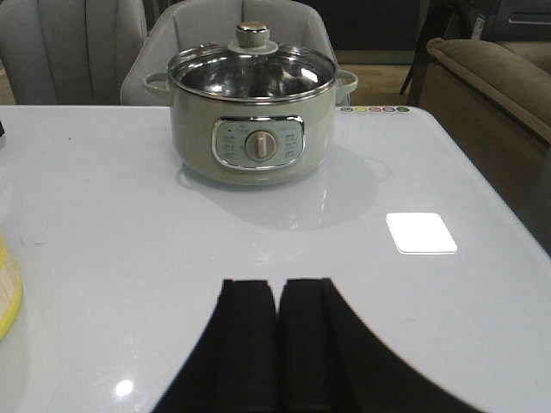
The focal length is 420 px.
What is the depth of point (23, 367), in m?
0.377
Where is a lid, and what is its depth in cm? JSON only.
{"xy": [255, 69], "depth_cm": 56.7}
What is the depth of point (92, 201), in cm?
57.4
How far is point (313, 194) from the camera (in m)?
0.602
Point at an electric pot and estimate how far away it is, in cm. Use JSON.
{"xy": [251, 101], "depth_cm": 51.3}
